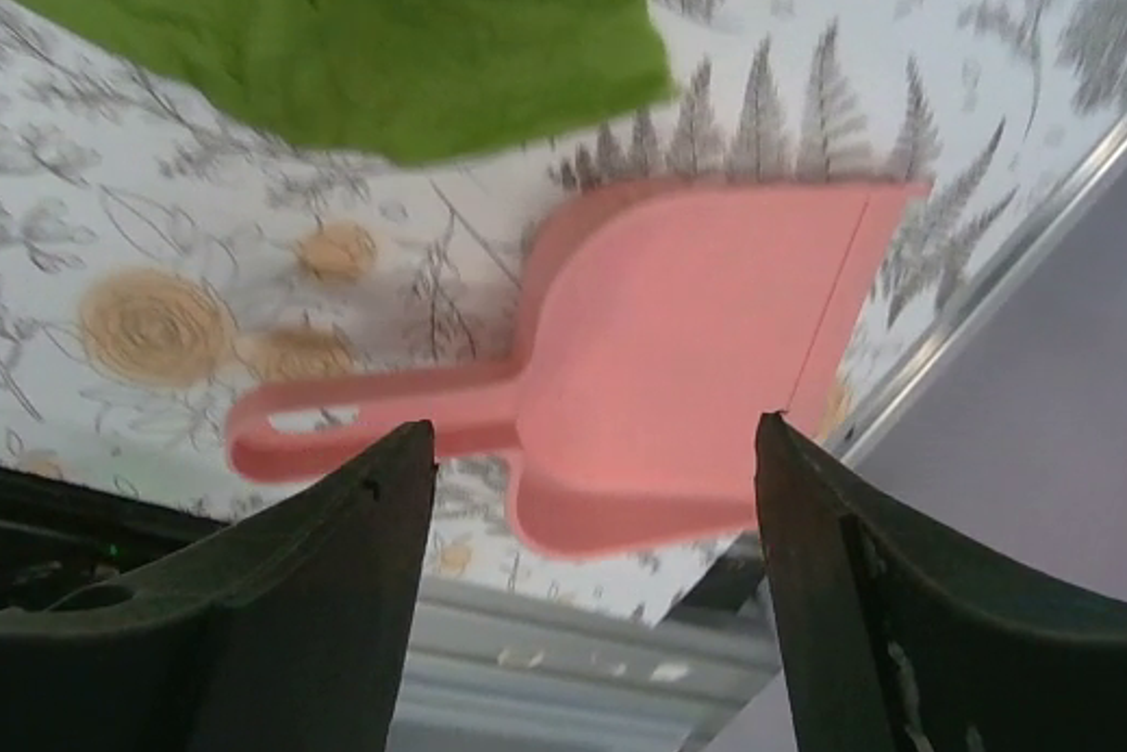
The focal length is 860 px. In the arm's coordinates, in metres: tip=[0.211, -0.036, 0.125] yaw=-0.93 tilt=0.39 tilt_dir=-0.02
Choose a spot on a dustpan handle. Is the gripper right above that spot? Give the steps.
Dustpan handle: at (467, 403)
Going straight down, the gripper lands at: (502, 187)
Error right in the image ≈ -0.017 m
Error up in the image ≈ -0.050 m
Image right, in the arm's axes = (cos(yaw), sin(yaw)) = (cos(-0.93), sin(-0.93)) = (0.598, -0.802)
Image up, in the arm's axes = (-sin(yaw), cos(yaw)) = (0.802, 0.598)
Move = error right × image right + error up × image up = -0.017 × (0.598, -0.802) + (-0.050) × (0.802, 0.598) = (-0.050, -0.016) m
Target = tip + move = (0.211, -0.036) + (-0.050, -0.016) = (0.161, -0.052) m
Length of the move = √((-0.050)² + (-0.016)²) = 0.052 m
Lined up (within 0.02 m)? 0.052 ≥ 0.02, so no
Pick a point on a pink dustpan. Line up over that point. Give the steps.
Pink dustpan: at (685, 311)
Going straight down, the gripper lands at: (502, 187)
Error right in the image ≈ 0.057 m
Error up in the image ≈ -0.050 m
Image right, in the arm's axes = (cos(yaw), sin(yaw)) = (cos(-0.93), sin(-0.93)) = (0.598, -0.802)
Image up, in the arm's axes = (-sin(yaw), cos(yaw)) = (0.802, 0.598)
Move = error right × image right + error up × image up = 0.057 × (0.598, -0.802) + (-0.050) × (0.802, 0.598) = (-0.006, -0.076) m
Target = tip + move = (0.211, -0.036) + (-0.006, -0.076) = (0.205, -0.112) m
Length of the move = √((-0.006)² + (-0.076)²) = 0.076 m
Already lined up (within 0.02 m)? 0.076 ≥ 0.02, so no
